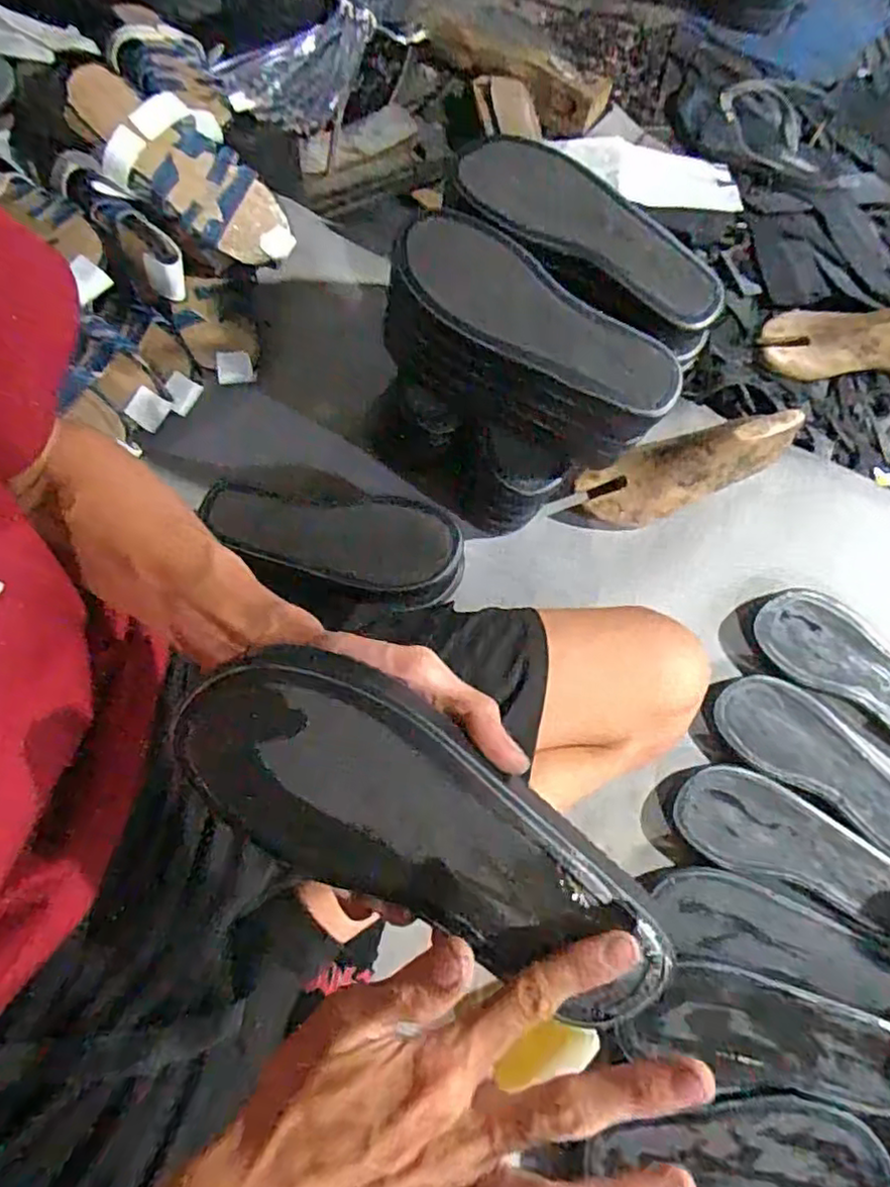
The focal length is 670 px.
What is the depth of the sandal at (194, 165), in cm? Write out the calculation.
Opposite edges: (71, 72), (284, 260)
Real span ~ 28.4 cm
Span in the image = sqrt((284 - 71)**2 + (260 - 72)**2) = 284 px
Depth = focal length * real span / span in the image = 670 * 28.4 / 284 = 67.0 cm
